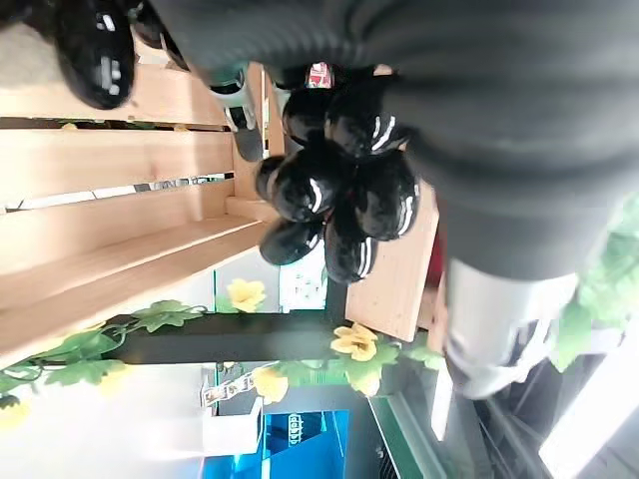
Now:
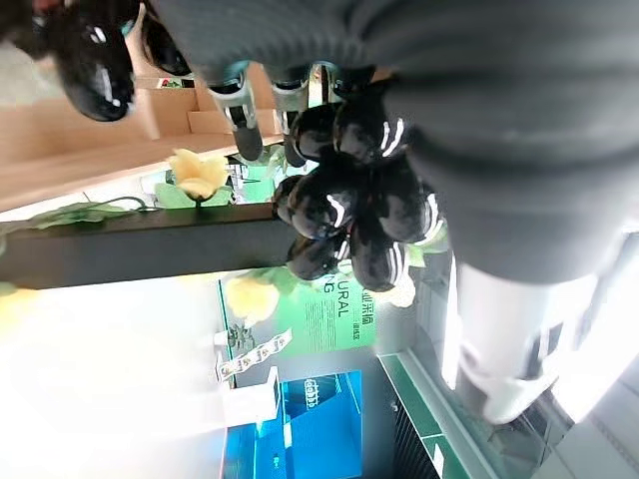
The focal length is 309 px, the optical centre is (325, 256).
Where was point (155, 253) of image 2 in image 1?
[213, 348]
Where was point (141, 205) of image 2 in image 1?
[205, 309]
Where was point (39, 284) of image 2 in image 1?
[138, 362]
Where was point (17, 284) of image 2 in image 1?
[124, 361]
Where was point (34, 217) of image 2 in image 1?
[138, 315]
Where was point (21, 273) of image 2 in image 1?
[129, 355]
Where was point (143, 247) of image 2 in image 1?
[207, 344]
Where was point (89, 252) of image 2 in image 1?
[174, 345]
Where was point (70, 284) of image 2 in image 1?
[157, 363]
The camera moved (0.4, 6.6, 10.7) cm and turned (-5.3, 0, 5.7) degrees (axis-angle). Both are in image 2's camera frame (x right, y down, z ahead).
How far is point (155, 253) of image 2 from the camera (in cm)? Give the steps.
Match in image 1: (213, 348)
Lens distortion: small
Without the rotation = (213, 348) rotated by (5.3, 0, -5.7) degrees = (224, 328)
Disparity in y = 328 − 253 = 75 px
Pixels from centre = 328 − 256 = 72 px
Depth = (focal length × move down − pixels from centre × move ahead) / disparity = (309 × 6.6 − 72 × 10.7) / 75 = (2039.4 − 770.4) / 75 = 1269 / 75 = 16.9 cm
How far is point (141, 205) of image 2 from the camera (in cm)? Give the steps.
Match in image 1: (205, 309)
Lens distortion: small
Without the rotation = (205, 309) rotated by (5.3, 0, -5.7) degrees = (211, 291)
Disparity in y = 291 − 205 = 86 px
Pixels from centre = 291 − 256 = 35 px
Depth = (focal length × move down − pixels from centre × move ahead) / disparity = (309 × 6.6 − 35 × 10.7) / 86 = (2039.4 − 374.5) / 86 = 1664.9 / 86 = 19.4 cm
